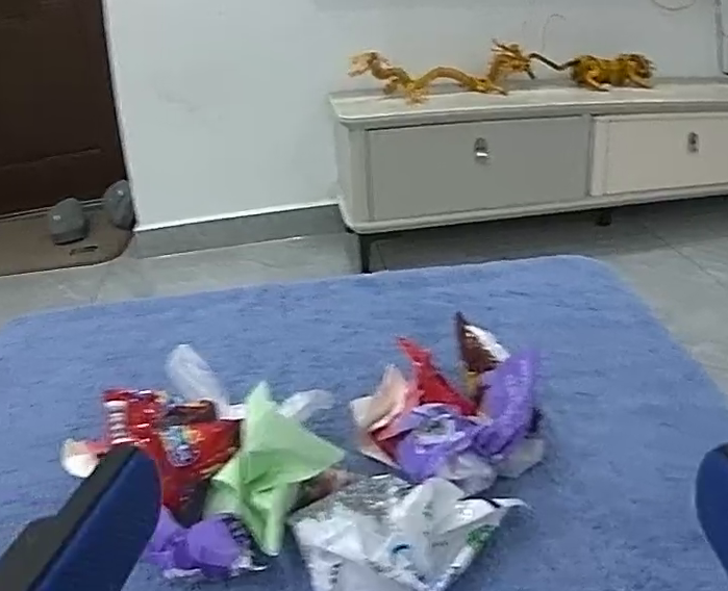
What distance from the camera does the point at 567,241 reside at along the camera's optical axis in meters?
1.705

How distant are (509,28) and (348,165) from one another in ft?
2.051

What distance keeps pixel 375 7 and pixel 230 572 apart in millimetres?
1563

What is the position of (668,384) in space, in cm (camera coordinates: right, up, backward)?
(20.4, -6.3, -39.6)

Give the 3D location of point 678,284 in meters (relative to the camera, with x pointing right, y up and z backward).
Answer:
(0.769, 0.021, -1.437)

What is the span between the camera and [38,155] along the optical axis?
2180 millimetres

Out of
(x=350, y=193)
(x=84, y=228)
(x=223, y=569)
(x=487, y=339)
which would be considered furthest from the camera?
(x=84, y=228)

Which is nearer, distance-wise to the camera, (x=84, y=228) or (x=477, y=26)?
(x=477, y=26)

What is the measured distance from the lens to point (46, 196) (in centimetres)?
225.7

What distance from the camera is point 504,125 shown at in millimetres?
1480

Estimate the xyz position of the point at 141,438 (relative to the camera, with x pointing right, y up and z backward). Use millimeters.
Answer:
(-120, -77, -322)

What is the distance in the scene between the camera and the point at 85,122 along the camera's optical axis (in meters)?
2.153

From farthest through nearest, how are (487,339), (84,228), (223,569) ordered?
(84,228) > (487,339) > (223,569)

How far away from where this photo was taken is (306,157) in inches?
68.74

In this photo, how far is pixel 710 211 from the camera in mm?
1827

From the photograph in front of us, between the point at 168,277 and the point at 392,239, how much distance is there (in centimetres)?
63.3

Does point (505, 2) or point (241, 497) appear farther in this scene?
point (505, 2)

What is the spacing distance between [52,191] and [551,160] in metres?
1.835

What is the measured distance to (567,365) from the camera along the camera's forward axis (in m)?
0.430

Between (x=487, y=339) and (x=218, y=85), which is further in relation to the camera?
(x=218, y=85)

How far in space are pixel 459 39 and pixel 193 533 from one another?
1612 millimetres

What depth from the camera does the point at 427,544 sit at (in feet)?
0.899

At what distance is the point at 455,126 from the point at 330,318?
1.064 metres
